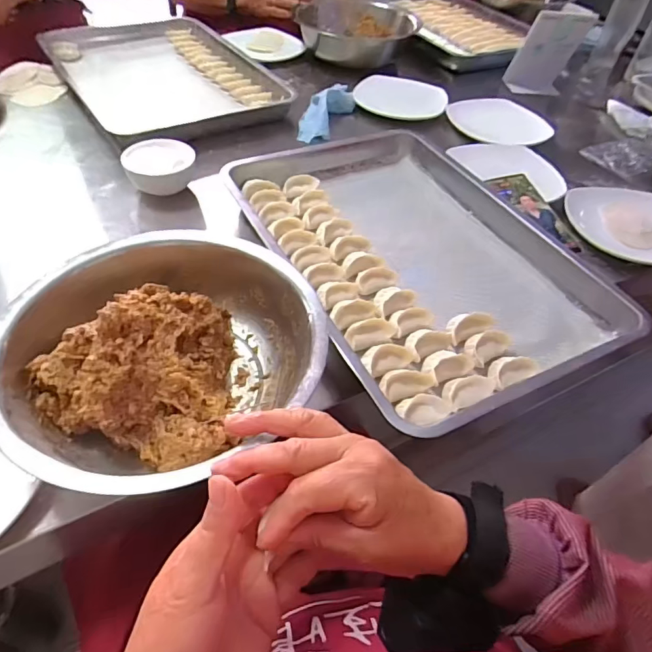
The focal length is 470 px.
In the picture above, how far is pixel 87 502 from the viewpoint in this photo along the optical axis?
0.40m

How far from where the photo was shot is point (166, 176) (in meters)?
0.65

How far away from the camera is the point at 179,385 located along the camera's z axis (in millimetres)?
405

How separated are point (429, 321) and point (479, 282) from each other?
0.10 metres

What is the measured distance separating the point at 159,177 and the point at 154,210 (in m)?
0.04

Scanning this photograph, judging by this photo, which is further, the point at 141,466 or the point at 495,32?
the point at 495,32

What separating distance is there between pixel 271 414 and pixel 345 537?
0.08 metres

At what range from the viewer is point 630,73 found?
0.93 metres

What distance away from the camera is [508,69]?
0.90 metres

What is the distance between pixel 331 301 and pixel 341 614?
12.19 inches

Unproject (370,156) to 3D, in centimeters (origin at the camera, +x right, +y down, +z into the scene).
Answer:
(6.9, -26.2, 72.4)

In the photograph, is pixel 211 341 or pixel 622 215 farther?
pixel 622 215

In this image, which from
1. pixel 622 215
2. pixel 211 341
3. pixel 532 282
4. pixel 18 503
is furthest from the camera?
pixel 622 215

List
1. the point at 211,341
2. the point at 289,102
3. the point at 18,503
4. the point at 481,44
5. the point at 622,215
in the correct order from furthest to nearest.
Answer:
the point at 481,44, the point at 289,102, the point at 622,215, the point at 211,341, the point at 18,503

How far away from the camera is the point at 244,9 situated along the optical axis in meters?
1.05

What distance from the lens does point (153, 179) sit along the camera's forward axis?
646 mm

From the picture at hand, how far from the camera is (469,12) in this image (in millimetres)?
1116

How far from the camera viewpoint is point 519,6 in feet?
3.58

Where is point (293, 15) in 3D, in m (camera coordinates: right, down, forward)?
(-0.066, -0.636, 0.963)

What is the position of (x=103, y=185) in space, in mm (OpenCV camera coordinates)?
(-317, -200, 668)

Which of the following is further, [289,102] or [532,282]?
[289,102]

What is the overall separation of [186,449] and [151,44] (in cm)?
93.5

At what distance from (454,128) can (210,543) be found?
0.80 m
